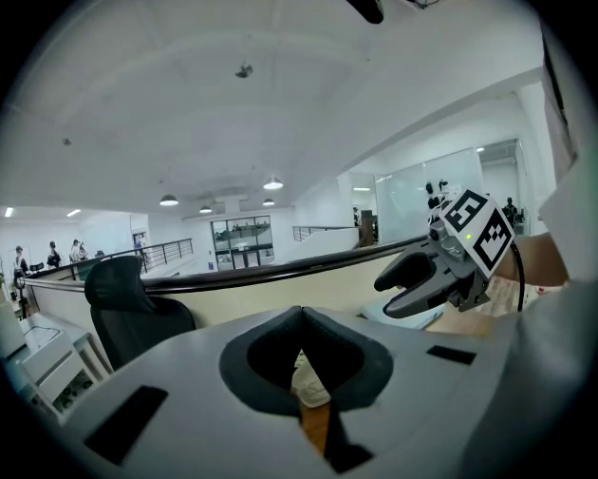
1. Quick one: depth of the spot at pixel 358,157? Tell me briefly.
From the viewpoint of this photo, the spot at pixel 358,157 is 217.3 centimetres away.
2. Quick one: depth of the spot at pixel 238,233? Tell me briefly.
From the viewpoint of this photo, the spot at pixel 238,233 is 658.7 centimetres away.
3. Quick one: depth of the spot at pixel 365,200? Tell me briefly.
From the viewpoint of this photo, the spot at pixel 365,200 is 393.1 centimetres away.
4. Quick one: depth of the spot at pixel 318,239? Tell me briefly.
From the viewpoint of this photo, the spot at pixel 318,239 is 237.1 centimetres away.
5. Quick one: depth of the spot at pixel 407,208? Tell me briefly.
From the viewpoint of this photo, the spot at pixel 407,208 is 327.5 centimetres away.
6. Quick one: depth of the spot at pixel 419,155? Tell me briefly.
From the viewpoint of this photo, the spot at pixel 419,155 is 251.0 centimetres away.
